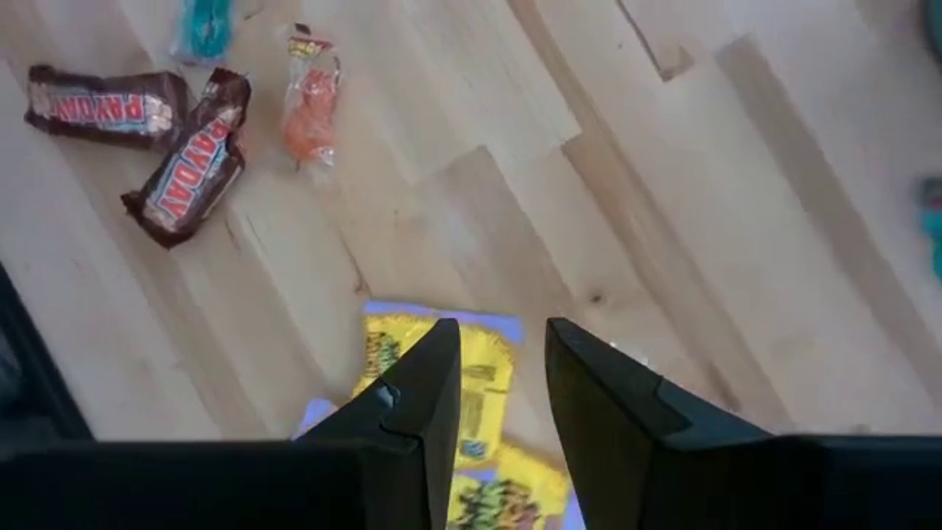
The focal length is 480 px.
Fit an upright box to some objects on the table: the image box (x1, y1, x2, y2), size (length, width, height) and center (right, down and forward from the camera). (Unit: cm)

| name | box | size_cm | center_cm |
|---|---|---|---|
| brown candy bar | [122, 69, 252, 249] | [9.0, 3.7, 2.5] | [-13.4, -5.2, 24.1] |
| brown candy bar | [24, 65, 187, 152] | [8.8, 3.9, 2.0] | [-19.2, -8.1, 24.9] |

